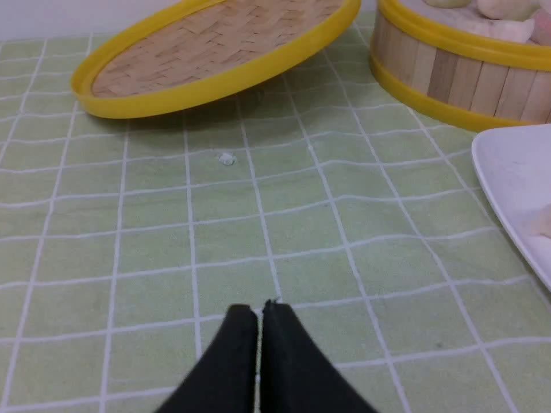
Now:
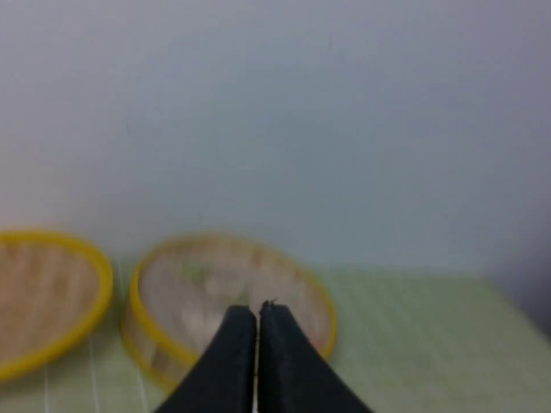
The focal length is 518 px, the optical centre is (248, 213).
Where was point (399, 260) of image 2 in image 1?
out of view
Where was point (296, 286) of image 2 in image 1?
out of view
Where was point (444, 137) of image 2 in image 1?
out of view
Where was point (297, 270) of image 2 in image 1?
out of view
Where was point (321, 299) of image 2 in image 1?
out of view
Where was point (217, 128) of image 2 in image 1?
out of view
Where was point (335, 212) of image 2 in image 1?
out of view
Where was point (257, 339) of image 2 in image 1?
on the gripper
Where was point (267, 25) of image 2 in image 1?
out of view
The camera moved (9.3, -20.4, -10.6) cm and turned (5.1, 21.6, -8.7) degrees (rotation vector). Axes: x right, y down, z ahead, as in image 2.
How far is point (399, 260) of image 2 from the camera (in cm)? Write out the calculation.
Match in image 1: out of view, so can't triangulate
Depth ≈ 90.4 cm
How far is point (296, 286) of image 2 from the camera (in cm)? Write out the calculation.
Match in image 1: out of view, so can't triangulate
Depth ≈ 69.8 cm
